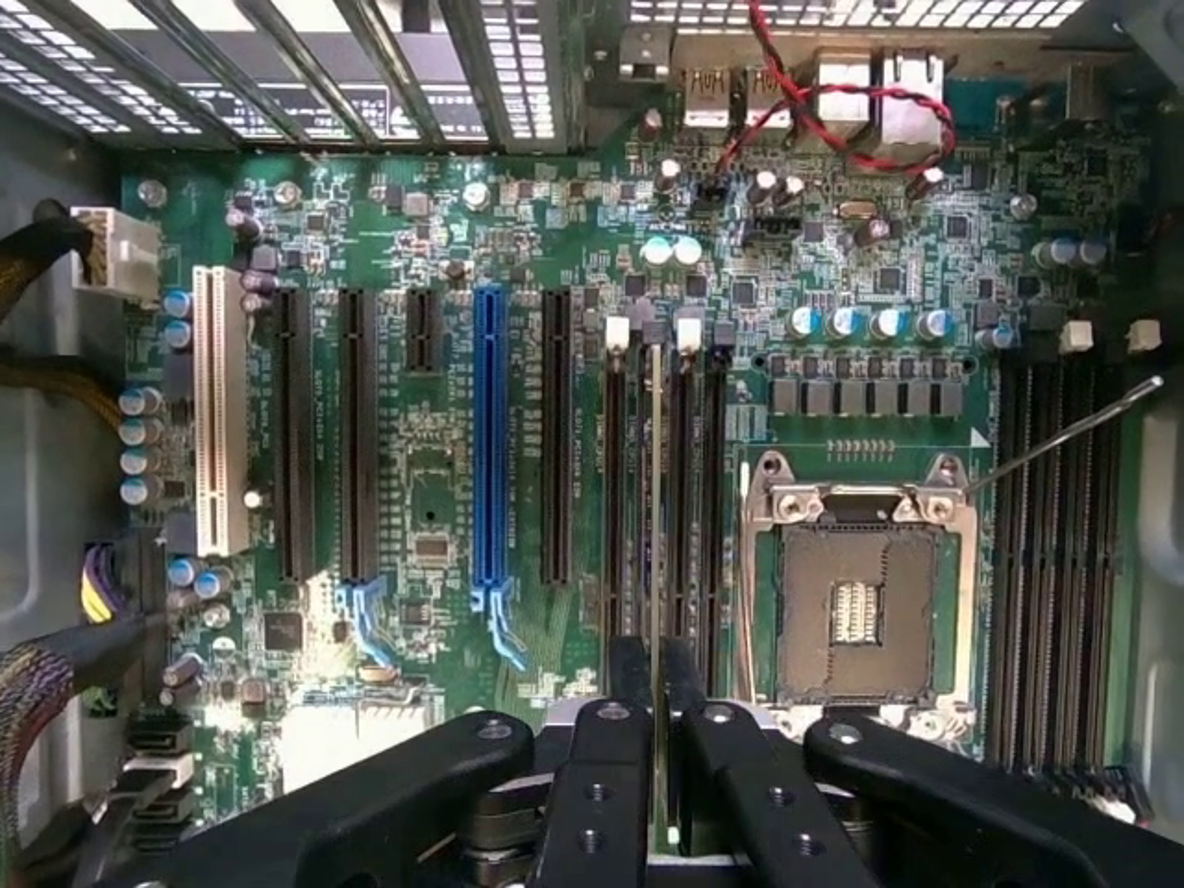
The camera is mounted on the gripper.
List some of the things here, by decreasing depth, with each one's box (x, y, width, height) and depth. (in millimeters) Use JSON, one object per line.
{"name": "black pcie slot", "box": [984, 359, 46, 409], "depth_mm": 232}
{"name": "black pcie slot", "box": [1079, 368, 48, 398], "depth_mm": 227}
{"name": "black pcie slot", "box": [697, 348, 34, 348], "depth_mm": 226}
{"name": "black pcie slot", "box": [664, 352, 33, 284], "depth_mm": 226}
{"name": "green motherboard", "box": [122, 83, 1025, 738], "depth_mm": 226}
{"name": "black pcie slot", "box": [1049, 361, 46, 405], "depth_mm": 225}
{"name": "black pcie slot", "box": [1019, 364, 45, 400], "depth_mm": 223}
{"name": "black pcie slot", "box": [599, 355, 30, 307], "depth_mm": 223}
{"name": "blue pcie slot", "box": [470, 285, 55, 385], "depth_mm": 218}
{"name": "black pcie slot", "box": [540, 287, 34, 298], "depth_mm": 217}
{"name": "black pcie slot", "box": [272, 287, 44, 296], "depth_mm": 215}
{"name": "black ram slot", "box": [405, 287, 37, 87], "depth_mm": 215}
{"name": "black pcie slot", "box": [339, 289, 40, 294], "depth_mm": 214}
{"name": "white pci slot", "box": [192, 266, 58, 291], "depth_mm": 208}

